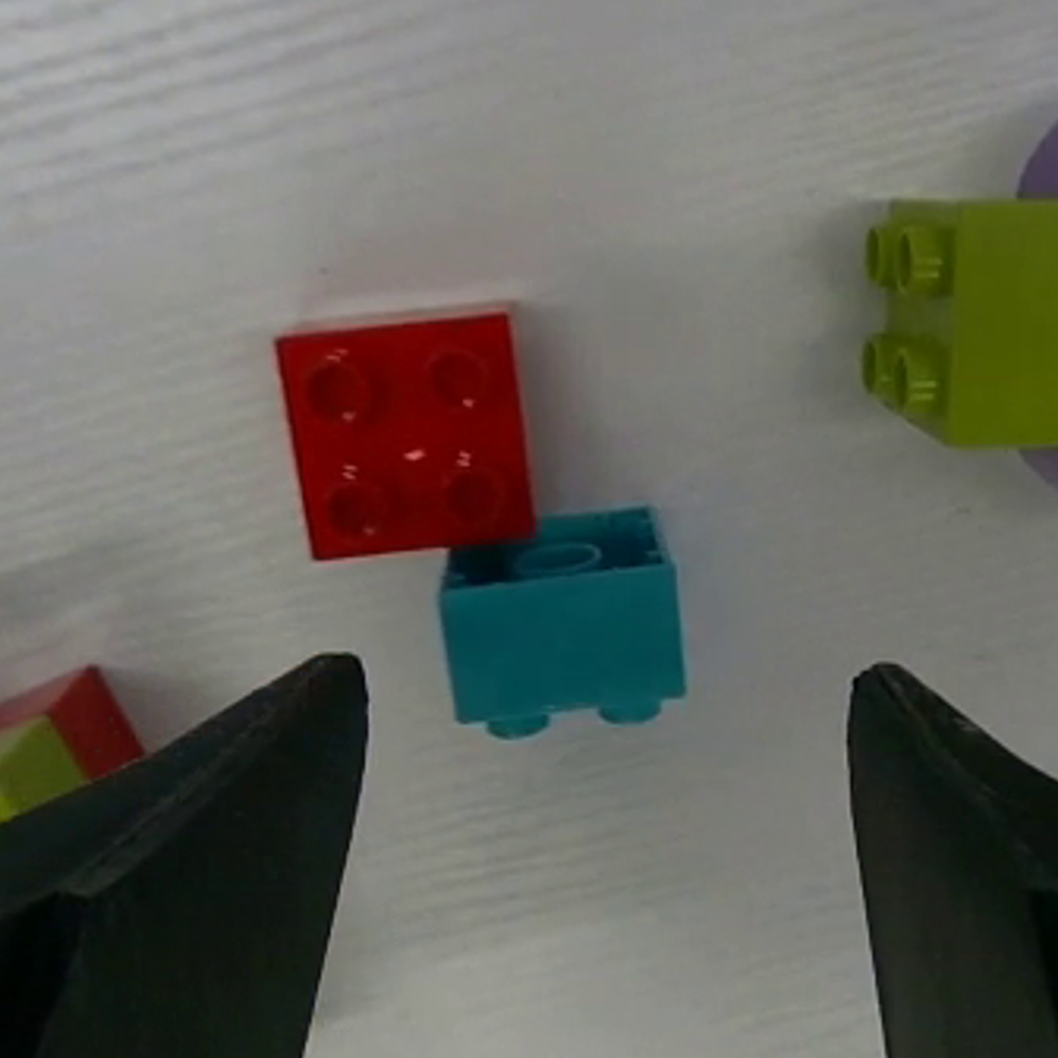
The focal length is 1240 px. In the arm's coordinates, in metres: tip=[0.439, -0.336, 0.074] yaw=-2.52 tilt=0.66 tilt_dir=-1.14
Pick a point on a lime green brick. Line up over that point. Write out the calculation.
Lime green brick: at (980, 354)
Where the gripper would land: (585, 647)
Error right in the picture ≈ 0.051 m
Error up in the picture ≈ 0.039 m
Picture right, in the arm's axes = (cos(yaw), sin(yaw)) = (cos(-2.52), sin(-2.52)) = (-0.813, -0.582)
Picture up, in the arm's axes = (-sin(yaw), cos(yaw)) = (0.582, -0.813)
Move = error right × picture right + error up × picture up = 0.051 × (-0.813, -0.582) + 0.039 × (0.582, -0.813) = (-0.019, -0.061) m
Target = tip + move = (0.439, -0.336) + (-0.019, -0.061) = (0.420, -0.397) m
Length of the move = √((-0.019)² + (-0.061)²) = 0.064 m
Lined up to begin with (within 0.02 m)? 0.064 ≥ 0.02, so no
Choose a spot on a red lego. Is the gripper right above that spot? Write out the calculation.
Red lego: at (407, 407)
Where the gripper would land: (585, 647)
Error right in the picture ≈ -0.022 m
Error up in the picture ≈ 0.031 m
Picture right, in the arm's axes = (cos(yaw), sin(yaw)) = (cos(-2.52), sin(-2.52)) = (-0.813, -0.582)
Picture up, in the arm's axes = (-sin(yaw), cos(yaw)) = (0.582, -0.813)
Move = error right × picture right + error up × picture up = -0.022 × (-0.813, -0.582) + 0.031 × (0.582, -0.813) = (0.036, -0.012) m
Target = tip + move = (0.439, -0.336) + (0.036, -0.012) = (0.475, -0.348) m
Length of the move = √(0.036² + (-0.012)²) = 0.038 m
Lined up (within 0.02 m)? 0.038 ≥ 0.02, so no
